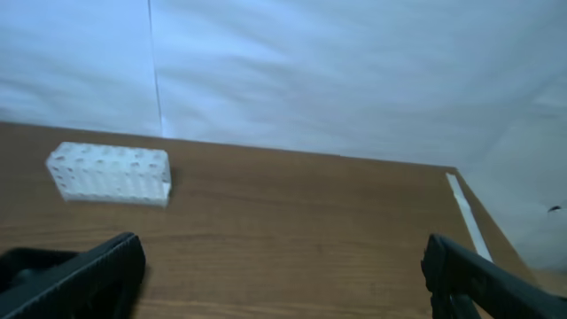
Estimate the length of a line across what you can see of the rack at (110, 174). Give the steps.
Real span ≈ 10.5 cm
Edge pixels: (107, 201), (110, 145)
Apparent span = √((110 − 107)² + (201 − 145)²) = 56 px
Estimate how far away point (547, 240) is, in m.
1.033
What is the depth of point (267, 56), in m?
0.578
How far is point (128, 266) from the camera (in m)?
0.092
